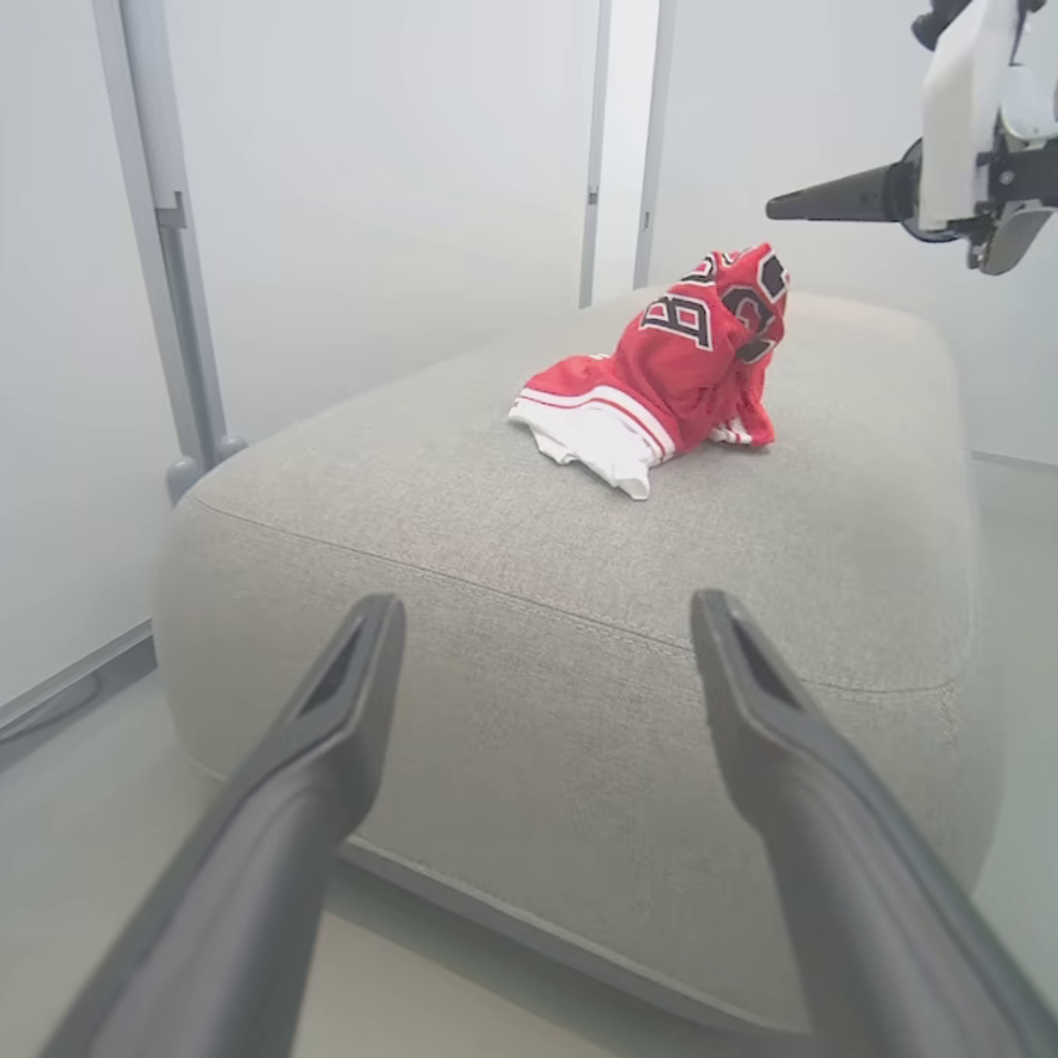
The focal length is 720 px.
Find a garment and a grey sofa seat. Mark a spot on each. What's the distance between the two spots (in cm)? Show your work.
Garment: at (622, 409), depth ≈ 45.0 cm
Grey sofa seat: at (556, 820), depth ≈ 37.3 cm
Difference in the image plane ≈ 22.8 cm
Depth difference = 45.0 - 37.3 = 7.7 cm
Straight-line distance = sqrt(difference in the image plane^2 + depth difference^2) = sqrt(22.8^2 + 7.7^2) = 24.1 cm
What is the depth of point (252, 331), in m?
0.80
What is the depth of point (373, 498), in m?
0.43
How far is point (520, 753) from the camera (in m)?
0.37
